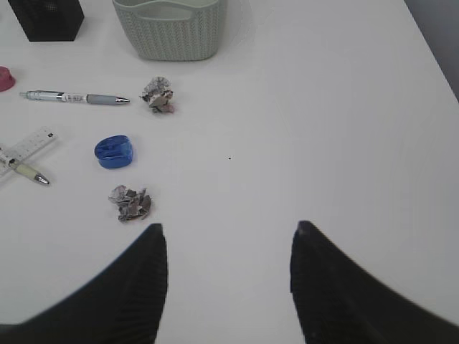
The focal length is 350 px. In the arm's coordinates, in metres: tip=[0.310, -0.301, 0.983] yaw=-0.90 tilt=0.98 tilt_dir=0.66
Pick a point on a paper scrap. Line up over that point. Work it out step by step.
Paper scrap: at (134, 204)
Where the gripper would land: (223, 322)
Offset right in the image ≈ -0.090 m
Offset up in the image ≈ 0.111 m
Image right, in the arm's axes = (cos(yaw), sin(yaw)) = (cos(-0.90), sin(-0.90)) = (0.622, -0.783)
Image up, in the arm's axes = (-sin(yaw), cos(yaw)) = (0.783, 0.622)
Move = offset right · image right + offset up · image up = -0.090 · (0.622, -0.783) + 0.111 · (0.783, 0.622) = (0.031, 0.140) m
New position = tip + move = (0.310, -0.301) + (0.031, 0.140) = (0.341, -0.161) m
Distance to move = √(0.031² + 0.140²) = 0.143 m
Already lined up (within 0.02 m)? 0.143 ≥ 0.02, so no
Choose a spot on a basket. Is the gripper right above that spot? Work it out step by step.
Basket: at (166, 30)
Where the gripper would land: (223, 322)
Offset right in the image ≈ -0.072 m
Offset up in the image ≈ 0.353 m
Image right, in the arm's axes = (cos(yaw), sin(yaw)) = (cos(-0.90), sin(-0.90)) = (0.622, -0.783)
Image up, in the arm's axes = (-sin(yaw), cos(yaw)) = (0.783, 0.622)
Move = offset right · image right + offset up · image up = -0.072 · (0.622, -0.783) + 0.353 · (0.783, 0.622) = (0.232, 0.276) m
New position = tip + move = (0.310, -0.301) + (0.232, 0.276) = (0.542, -0.025) m
Distance to move = √(0.232² + 0.276²) = 0.361 m
Lined up (within 0.02 m)? 0.361 ≥ 0.02, so no
